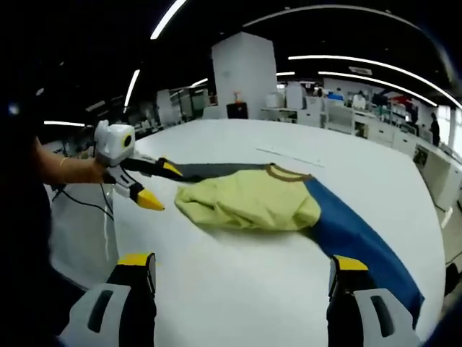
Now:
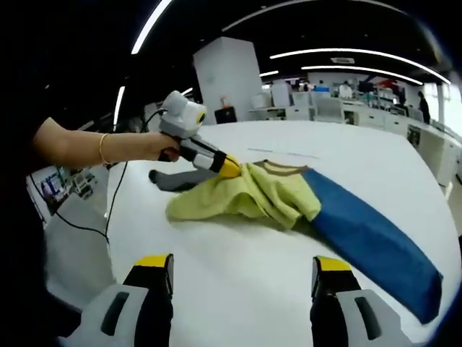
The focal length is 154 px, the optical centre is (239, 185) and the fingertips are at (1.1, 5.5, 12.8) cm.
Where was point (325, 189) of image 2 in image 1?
[325, 199]
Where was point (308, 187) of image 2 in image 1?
[309, 196]
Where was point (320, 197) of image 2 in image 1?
[319, 207]
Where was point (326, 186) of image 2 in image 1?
[326, 197]
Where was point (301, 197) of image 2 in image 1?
[302, 205]
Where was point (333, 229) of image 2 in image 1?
[330, 239]
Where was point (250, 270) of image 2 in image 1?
[248, 270]
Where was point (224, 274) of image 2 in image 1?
[223, 270]
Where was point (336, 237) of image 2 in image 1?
[332, 247]
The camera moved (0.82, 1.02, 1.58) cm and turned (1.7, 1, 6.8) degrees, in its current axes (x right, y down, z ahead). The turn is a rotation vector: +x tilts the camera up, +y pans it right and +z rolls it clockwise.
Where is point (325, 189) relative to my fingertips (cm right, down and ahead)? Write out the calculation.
Match in image 1: (325, 199)
Lens distortion: too large to triangulate
Estimated depth: about 27.8 cm
Right of the camera: about 17.4 cm
Down from the camera: about 0.7 cm
From the fingertips = (right, down, depth) - fingertips = (17.4, 0.7, 27.8) - (1.1, 5.5, 12.8) = (16.3, -4.8, 15.0) cm
Between the fingers? no
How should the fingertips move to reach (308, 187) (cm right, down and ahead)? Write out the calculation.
Match in image 1: (309, 196)
Lens distortion: small
Corrected for the turn = (309, 196) rotated by (-1.7, -1, -6.8) degrees = (307, 192)
Parallax in y = 192 - 187 = 5 px, too small to triangulate
Estimated depth: about 25.7 cm
Right of the camera: about 12.4 cm
Down from the camera: about 0.4 cm
From the fingertips = (right, down, depth) - fingertips = (12.4, 0.4, 25.7) - (1.1, 5.5, 12.8) = (11.3, -5.1, 12.9) cm
Between the fingers? no
